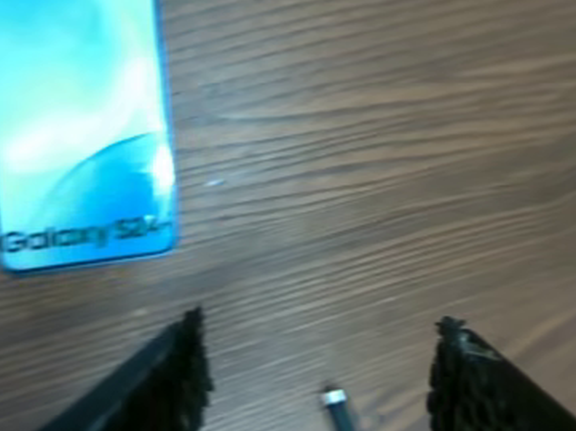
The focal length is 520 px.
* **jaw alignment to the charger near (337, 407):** 0.006 m right, 0.161 m down
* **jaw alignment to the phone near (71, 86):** 0.111 m left, 0.005 m up
